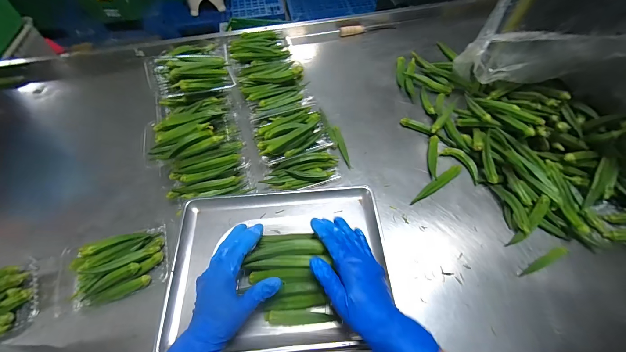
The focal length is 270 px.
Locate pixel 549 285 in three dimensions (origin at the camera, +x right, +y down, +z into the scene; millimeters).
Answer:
(454, 211, 509)

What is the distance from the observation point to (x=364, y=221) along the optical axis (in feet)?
1.505

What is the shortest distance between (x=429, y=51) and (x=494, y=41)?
0.841 feet

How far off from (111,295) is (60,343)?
0.111 m

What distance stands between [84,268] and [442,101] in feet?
3.020

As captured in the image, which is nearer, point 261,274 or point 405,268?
point 261,274

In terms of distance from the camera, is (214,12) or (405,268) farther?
(214,12)

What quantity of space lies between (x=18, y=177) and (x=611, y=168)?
1592mm

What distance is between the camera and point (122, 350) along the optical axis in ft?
1.527

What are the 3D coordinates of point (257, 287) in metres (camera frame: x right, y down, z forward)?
(-0.069, 0.140, 0.333)

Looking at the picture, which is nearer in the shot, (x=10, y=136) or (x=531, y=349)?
(x=531, y=349)

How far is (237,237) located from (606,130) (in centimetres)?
81.2

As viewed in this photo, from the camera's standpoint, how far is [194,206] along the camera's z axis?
0.472m

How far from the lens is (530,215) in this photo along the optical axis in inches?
22.05

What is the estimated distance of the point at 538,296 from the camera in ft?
1.630

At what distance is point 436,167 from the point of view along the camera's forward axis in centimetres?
63.6

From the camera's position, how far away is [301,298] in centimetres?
37.3

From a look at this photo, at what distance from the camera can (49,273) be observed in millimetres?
532

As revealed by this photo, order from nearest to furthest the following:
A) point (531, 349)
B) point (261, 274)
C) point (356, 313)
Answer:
point (356, 313)
point (261, 274)
point (531, 349)

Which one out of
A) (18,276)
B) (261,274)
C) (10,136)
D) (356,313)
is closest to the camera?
(356,313)

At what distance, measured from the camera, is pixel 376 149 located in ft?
2.244

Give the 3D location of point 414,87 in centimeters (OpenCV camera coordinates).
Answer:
(29.7, -26.1, 78.0)

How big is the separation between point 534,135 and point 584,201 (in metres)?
0.179
